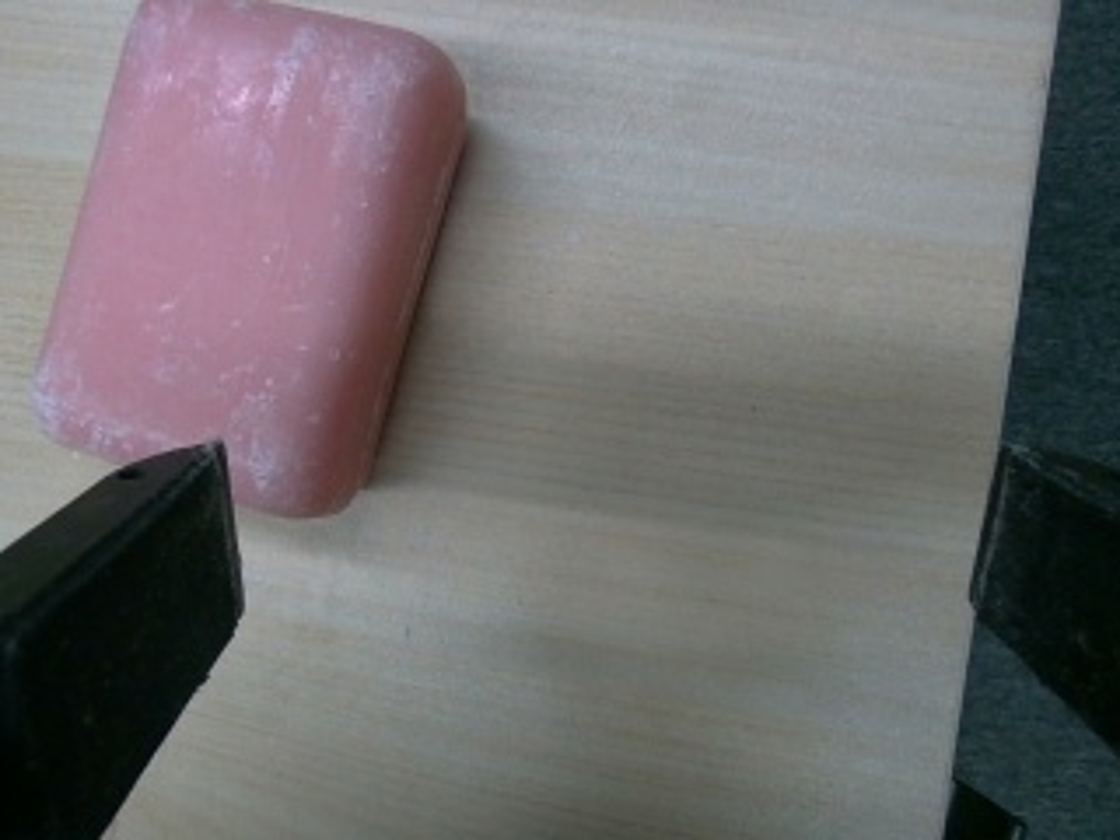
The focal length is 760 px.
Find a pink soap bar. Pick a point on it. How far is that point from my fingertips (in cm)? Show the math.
Where the fingertips would meet: pixel (598, 463), depth ≈ 11.2 cm
Pink soap bar: pixel (285, 131), depth ≈ 11.3 cm
Ahead = object depth - fingertip depth = 11.3 - 11.2 = 0.1 cm
Right of the fingertips ≈ -4.6 cm
Down from the fingertips ≈ -4.9 cm
Distance = sqrt(ahead^2 + right^2 + down^2) = sqrt(0.1^2 + (-4.6)^2 + (-4.9)^2) = 6.7 cm
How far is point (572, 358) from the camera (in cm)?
13.6
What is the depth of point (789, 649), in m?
0.129
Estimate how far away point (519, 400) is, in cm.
13.7
